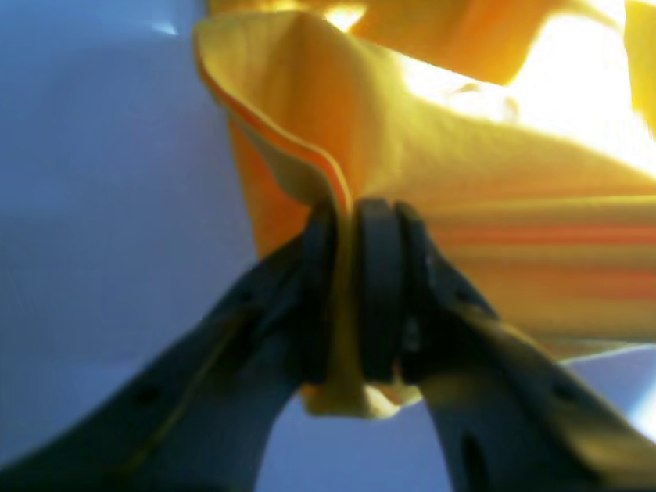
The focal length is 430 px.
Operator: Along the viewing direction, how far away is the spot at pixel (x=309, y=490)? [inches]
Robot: roughly 6.6 inches
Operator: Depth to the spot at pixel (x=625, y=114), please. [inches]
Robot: roughly 6.6 inches
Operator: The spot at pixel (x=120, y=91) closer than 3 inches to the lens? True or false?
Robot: false
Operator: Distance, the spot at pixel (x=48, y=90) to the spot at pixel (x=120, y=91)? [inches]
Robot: roughly 1.0 inches
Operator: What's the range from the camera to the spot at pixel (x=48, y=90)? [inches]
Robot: roughly 6.4 inches
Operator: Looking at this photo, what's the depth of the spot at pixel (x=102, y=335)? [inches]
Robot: roughly 6.4 inches
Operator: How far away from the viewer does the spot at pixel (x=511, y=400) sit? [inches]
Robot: roughly 2.3 inches
